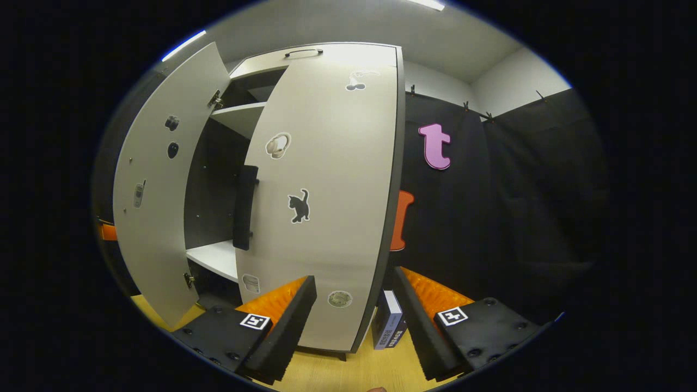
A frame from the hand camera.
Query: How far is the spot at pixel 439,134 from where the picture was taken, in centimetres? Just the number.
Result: 74.7
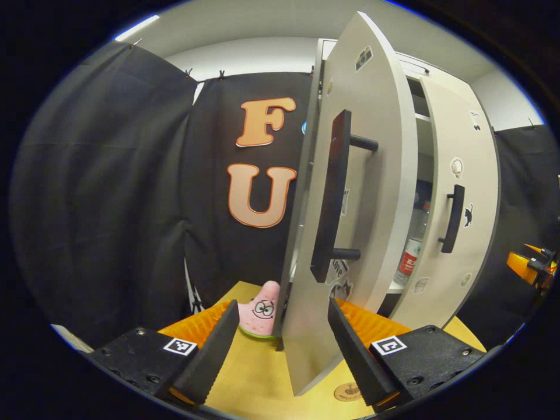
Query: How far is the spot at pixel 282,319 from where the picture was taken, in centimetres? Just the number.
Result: 38.7
